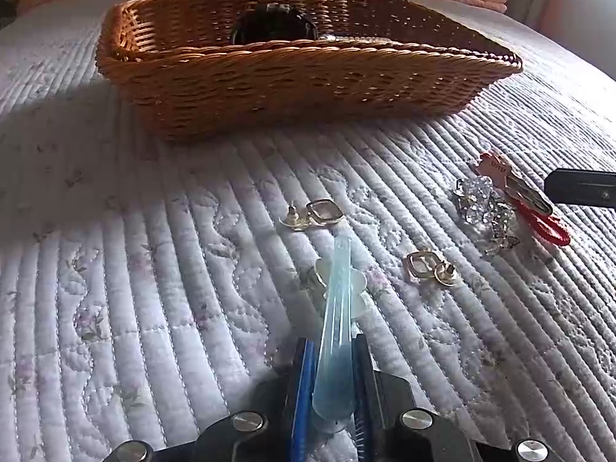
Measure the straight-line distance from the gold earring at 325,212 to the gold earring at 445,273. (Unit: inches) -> 2.4 inches
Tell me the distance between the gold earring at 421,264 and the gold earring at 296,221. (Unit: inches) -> 2.3 inches
